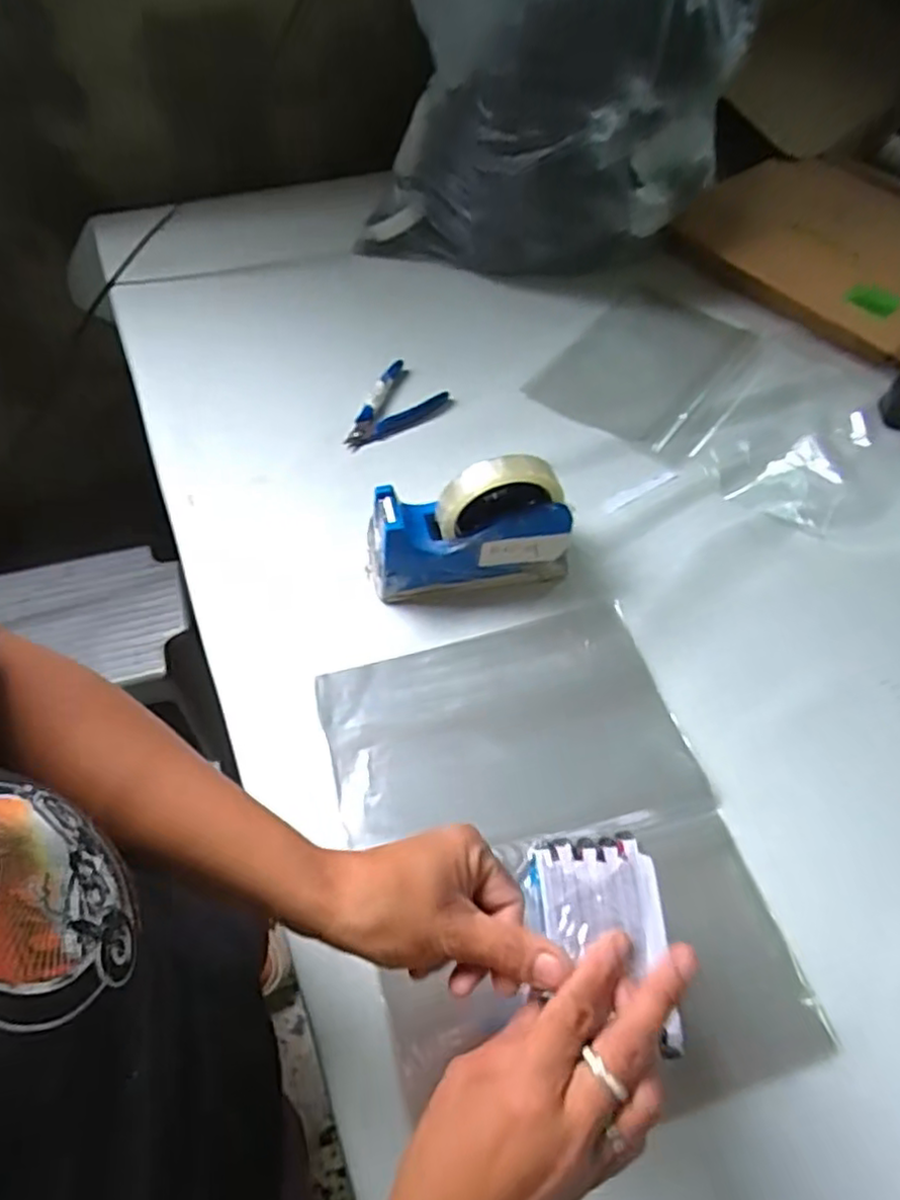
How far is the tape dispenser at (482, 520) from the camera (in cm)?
52.8
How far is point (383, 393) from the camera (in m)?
0.655
